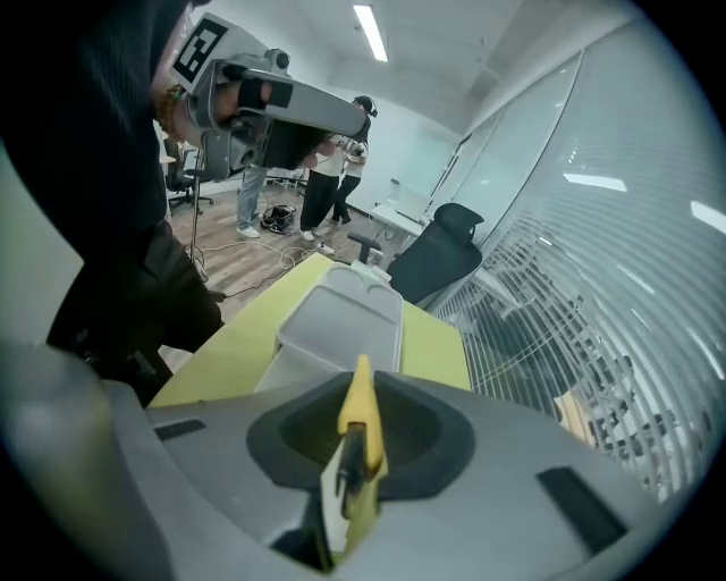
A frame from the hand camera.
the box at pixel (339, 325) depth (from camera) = 0.288 meters
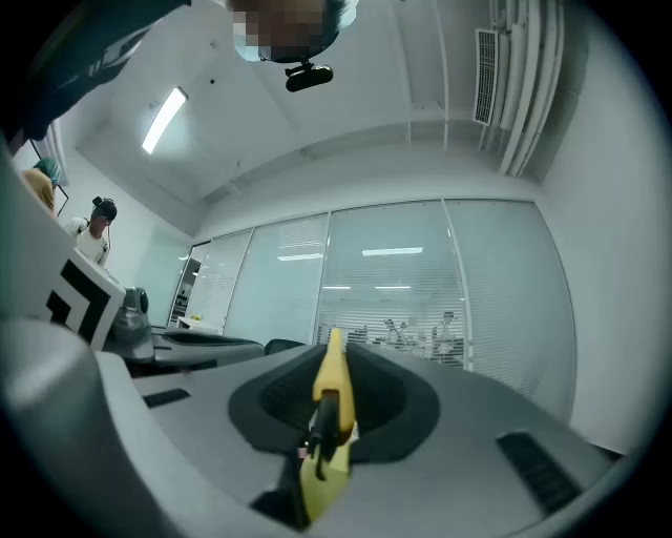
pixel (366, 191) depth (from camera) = 1.554 meters
